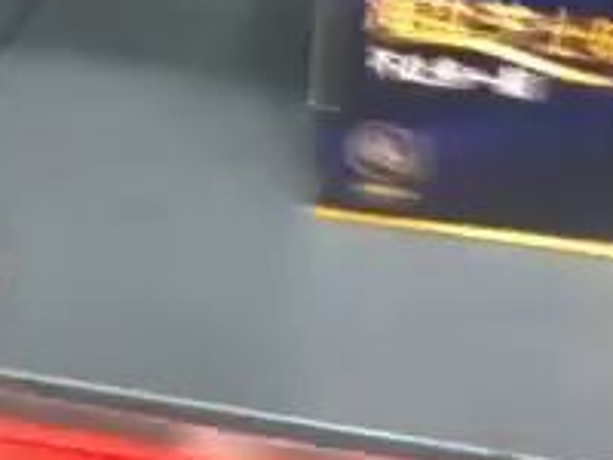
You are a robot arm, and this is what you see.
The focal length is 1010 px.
I'm trying to figure out if pixel 142,391 or pixel 22,115 is closer to the camera. Which?
Answer:
Pixel 142,391.
I'm trying to figure out if pixel 197,412 or pixel 130,210 is closer to the camera. Which?
Answer:
Pixel 197,412.
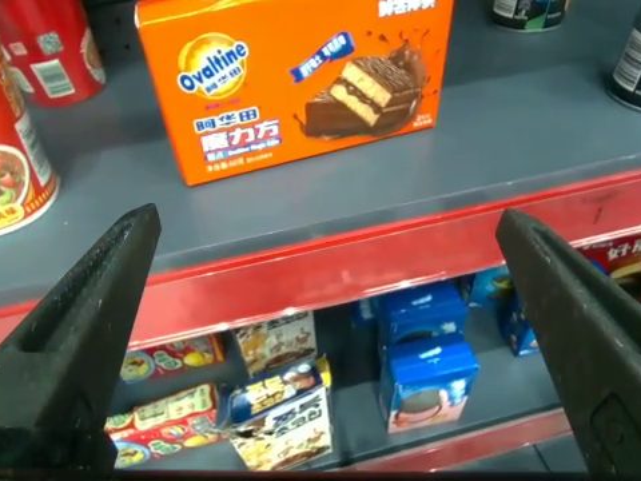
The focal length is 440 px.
I'm trying to figure out if pixel 377,275 or pixel 606,332 is closer to the camera. Which?
Answer:
Pixel 606,332.
I'm trying to figure out if the red edge strip at 309,274 or pixel 605,333 is closer to the camera. Which?
Answer:
Pixel 605,333.
